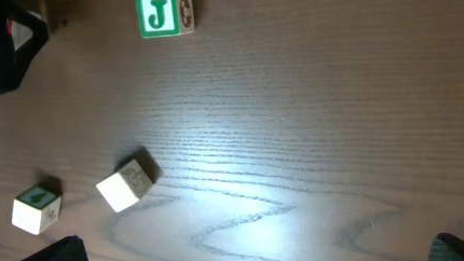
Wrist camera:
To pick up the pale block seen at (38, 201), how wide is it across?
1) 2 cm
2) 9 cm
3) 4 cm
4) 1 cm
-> 3
